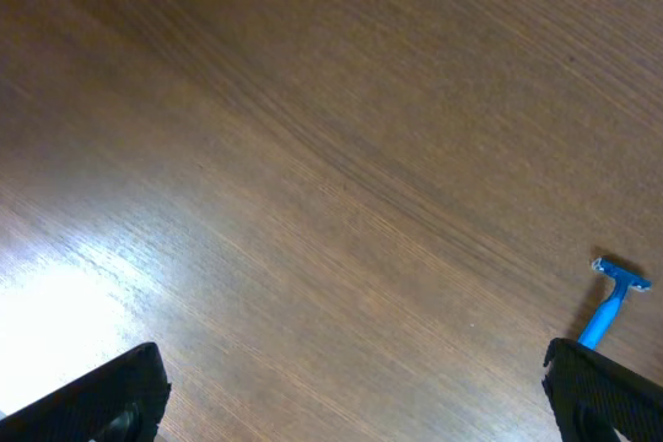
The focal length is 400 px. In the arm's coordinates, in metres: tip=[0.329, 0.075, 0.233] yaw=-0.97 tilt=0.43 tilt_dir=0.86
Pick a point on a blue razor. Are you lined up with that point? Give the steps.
Blue razor: pixel (628, 280)
Going straight down, the gripper lands at: (393, 250)
Gap right in the picture ≈ 0.183 m
Gap up in the picture ≈ -0.018 m
Picture right, in the arm's axes = (cos(yaw), sin(yaw)) = (cos(-0.97), sin(-0.97)) = (0.565, -0.825)
Picture up, in the arm's axes = (-sin(yaw), cos(yaw)) = (0.825, 0.565)
Move = gap right · picture right + gap up · picture up = 0.183 · (0.565, -0.825) + (-0.018) · (0.825, 0.565) = (0.089, -0.161) m
Goal = tip + move = (0.329, 0.075) + (0.089, -0.161) = (0.418, -0.086) m
Length of the move = √(0.089² + (-0.161)²) = 0.184 m
Lined up (within 0.02 m)? 0.184 ≥ 0.02, so no
